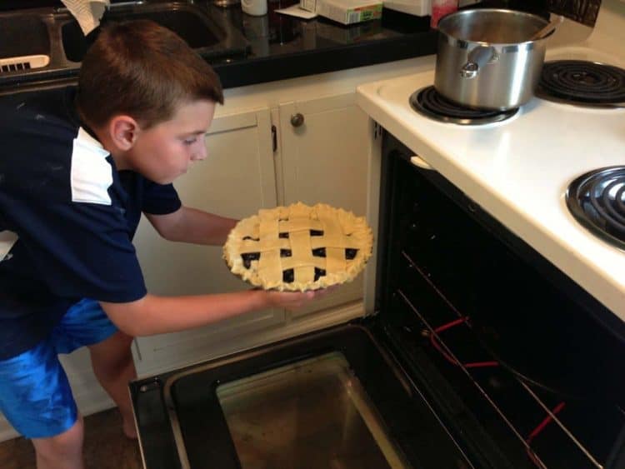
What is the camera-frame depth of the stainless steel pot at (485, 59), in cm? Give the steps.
Opposite edges: (436, 59), (544, 59)
Real size parallel to the image plane ≈ 15.7 cm
Size in pixels = 544 − 436 = 108 px
Focal length ≈ 590 px
Depth = focal length × real size / size in pixels = 590 × 15.7 / 108 = 85.8 cm
